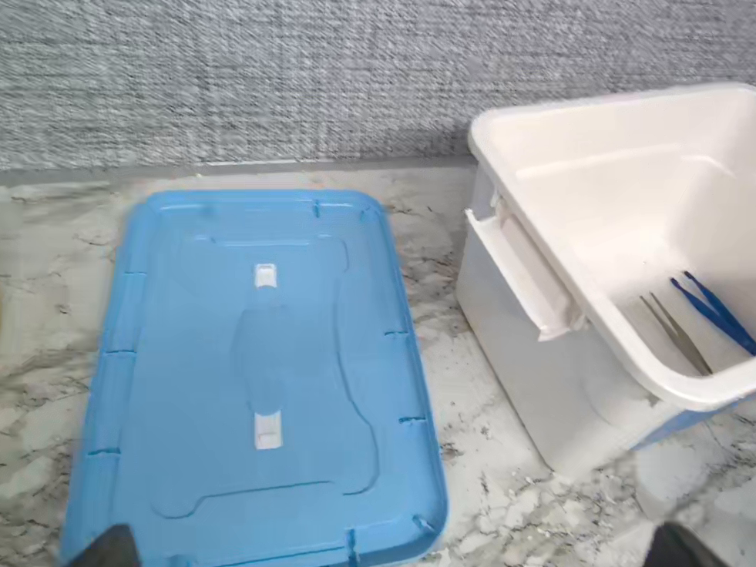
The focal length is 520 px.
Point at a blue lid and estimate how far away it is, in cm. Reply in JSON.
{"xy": [257, 451], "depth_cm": 37.1}
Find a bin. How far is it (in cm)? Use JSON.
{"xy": [627, 187], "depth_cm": 50.6}
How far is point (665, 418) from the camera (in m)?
0.301
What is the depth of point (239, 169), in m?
0.595
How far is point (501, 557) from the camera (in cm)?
35.6
